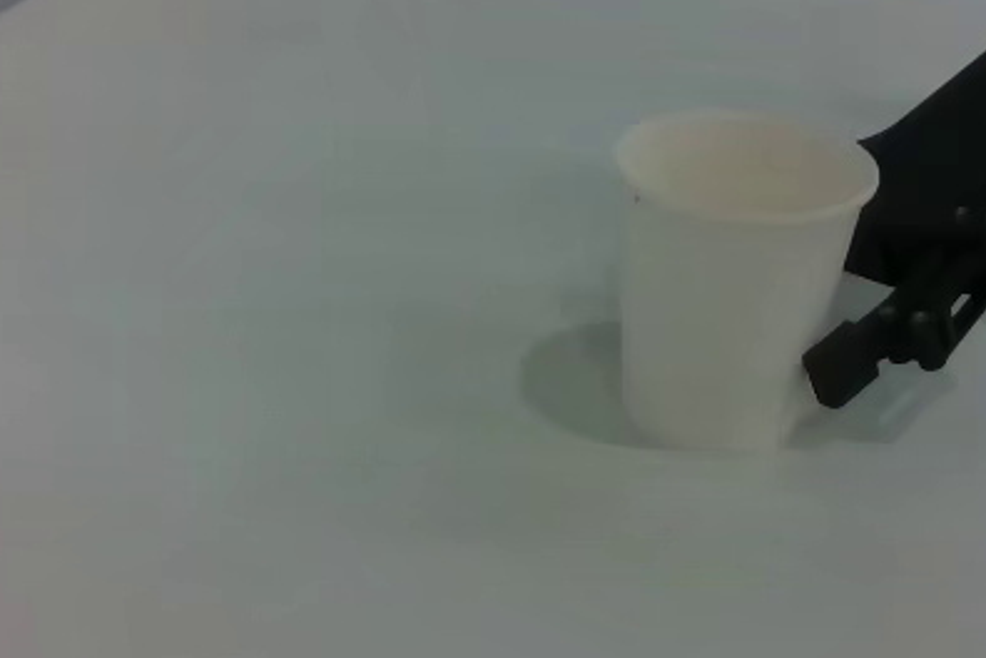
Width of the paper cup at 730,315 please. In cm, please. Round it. 6 cm
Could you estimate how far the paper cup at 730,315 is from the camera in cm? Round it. 41 cm
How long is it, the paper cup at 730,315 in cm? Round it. 10 cm
